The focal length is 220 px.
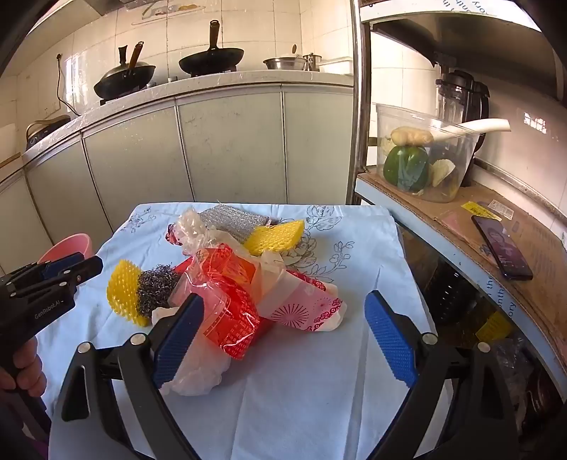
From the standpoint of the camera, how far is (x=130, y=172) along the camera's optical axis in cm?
63.7

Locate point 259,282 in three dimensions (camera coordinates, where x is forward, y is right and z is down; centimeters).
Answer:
(17.8, -2.1, 4.1)

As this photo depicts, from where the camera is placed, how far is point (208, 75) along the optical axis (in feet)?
1.844

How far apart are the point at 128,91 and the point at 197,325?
1071mm

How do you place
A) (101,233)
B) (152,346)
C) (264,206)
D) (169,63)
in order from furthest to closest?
(169,63)
(101,233)
(264,206)
(152,346)

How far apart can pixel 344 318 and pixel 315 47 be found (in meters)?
1.369

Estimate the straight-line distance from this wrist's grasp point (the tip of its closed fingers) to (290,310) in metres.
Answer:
0.058

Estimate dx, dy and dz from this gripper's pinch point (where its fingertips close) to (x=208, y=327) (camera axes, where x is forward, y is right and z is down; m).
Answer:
(0.026, -0.061, 0.038)

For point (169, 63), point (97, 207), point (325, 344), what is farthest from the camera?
point (169, 63)

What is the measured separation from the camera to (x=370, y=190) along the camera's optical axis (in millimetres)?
418

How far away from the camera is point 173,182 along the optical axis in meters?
0.733

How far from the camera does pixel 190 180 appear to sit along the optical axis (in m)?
0.758

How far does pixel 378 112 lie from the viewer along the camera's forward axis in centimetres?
34.1

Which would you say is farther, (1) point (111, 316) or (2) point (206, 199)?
(2) point (206, 199)

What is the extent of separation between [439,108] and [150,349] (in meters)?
0.679

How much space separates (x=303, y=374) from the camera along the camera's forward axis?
0.534 feet

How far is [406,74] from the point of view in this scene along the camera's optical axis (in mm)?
537

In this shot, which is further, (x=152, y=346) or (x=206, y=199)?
(x=206, y=199)

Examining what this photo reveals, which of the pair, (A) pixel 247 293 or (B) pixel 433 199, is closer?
(A) pixel 247 293

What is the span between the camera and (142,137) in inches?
23.41

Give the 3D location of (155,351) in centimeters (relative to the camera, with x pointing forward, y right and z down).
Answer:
(6.3, -4.9, 4.5)

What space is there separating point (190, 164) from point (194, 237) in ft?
1.978

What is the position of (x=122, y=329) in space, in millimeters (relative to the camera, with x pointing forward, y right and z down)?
(188, -193, 115)

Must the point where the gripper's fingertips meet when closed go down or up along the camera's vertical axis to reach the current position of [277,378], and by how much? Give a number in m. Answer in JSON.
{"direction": "down", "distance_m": 0.090}

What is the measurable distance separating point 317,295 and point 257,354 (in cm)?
8.1

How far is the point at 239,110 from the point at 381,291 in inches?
29.16

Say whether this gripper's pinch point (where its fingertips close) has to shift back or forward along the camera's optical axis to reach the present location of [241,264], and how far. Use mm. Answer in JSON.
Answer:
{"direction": "forward", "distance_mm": 59}
